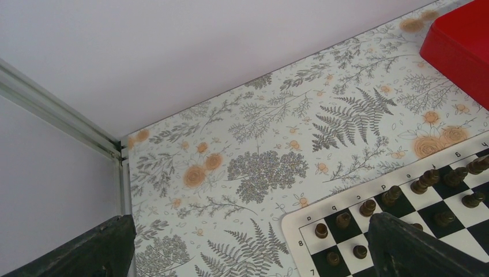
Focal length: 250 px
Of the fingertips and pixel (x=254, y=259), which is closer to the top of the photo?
the fingertips
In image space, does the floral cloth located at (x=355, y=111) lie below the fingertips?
no
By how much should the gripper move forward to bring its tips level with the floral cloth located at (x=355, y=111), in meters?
0.325
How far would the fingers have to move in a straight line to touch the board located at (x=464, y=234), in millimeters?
340
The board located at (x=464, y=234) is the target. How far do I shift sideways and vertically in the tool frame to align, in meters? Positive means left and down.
(-0.259, 0.159)
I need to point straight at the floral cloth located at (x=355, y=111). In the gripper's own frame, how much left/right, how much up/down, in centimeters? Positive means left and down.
(-17.7, 6.3)
